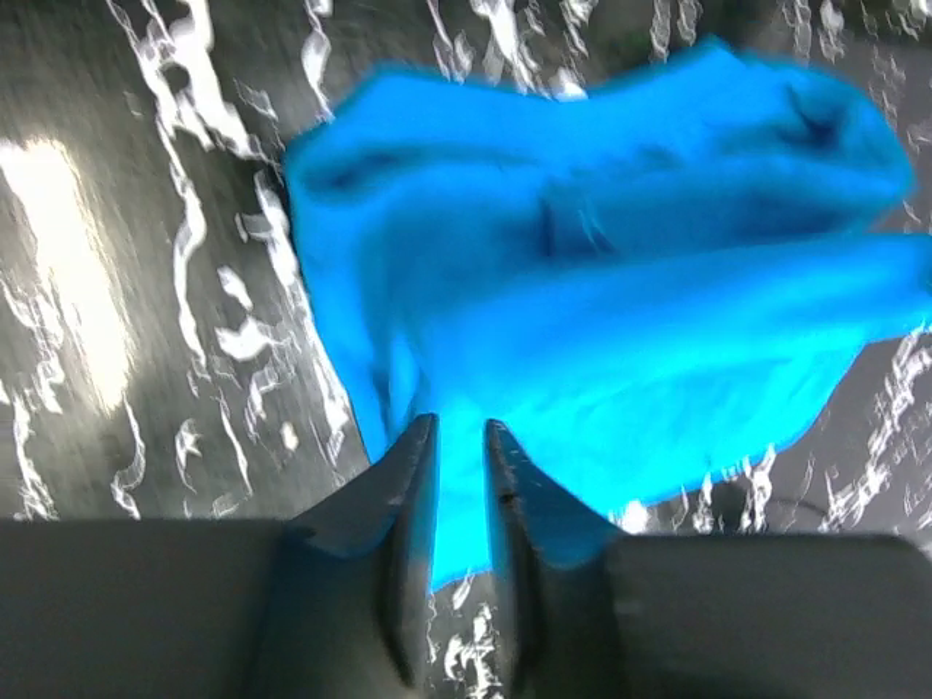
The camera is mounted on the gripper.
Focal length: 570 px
What is the lateral distance, with direction, from the gripper tips to the blue cloth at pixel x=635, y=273?
A) left: 5.8 cm
B) right: 5.8 cm
-> B
Would the blue cloth remain out ahead of the end effector after it moves 3 cm forward?
A) Yes
B) No
-> A
